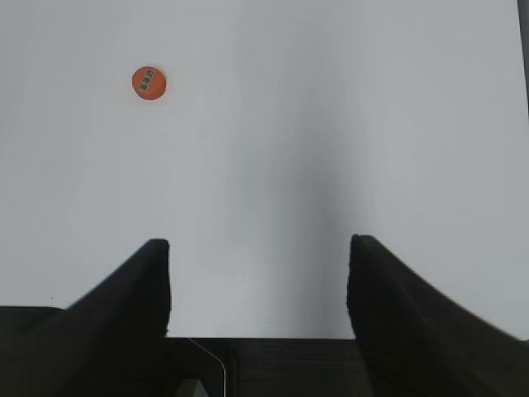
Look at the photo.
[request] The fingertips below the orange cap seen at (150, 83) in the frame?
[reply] yes
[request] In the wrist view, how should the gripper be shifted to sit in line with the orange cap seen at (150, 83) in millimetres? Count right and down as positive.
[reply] -99, -2
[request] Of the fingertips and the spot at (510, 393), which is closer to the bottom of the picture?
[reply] the spot at (510, 393)
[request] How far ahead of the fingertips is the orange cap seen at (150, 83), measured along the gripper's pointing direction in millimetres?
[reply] 284
